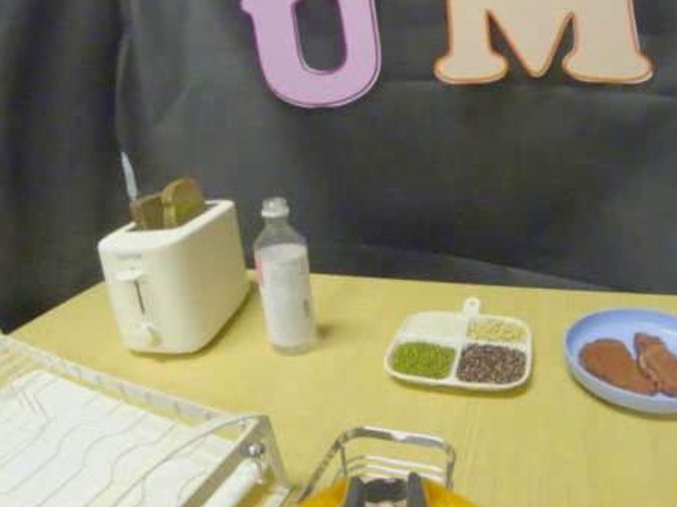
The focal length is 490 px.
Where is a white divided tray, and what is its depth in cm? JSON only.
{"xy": [452, 330], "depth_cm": 57.1}
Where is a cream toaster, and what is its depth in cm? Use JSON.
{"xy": [172, 267], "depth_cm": 52.4}
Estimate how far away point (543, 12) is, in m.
0.632
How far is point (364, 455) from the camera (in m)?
0.393
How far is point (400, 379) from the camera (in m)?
0.503
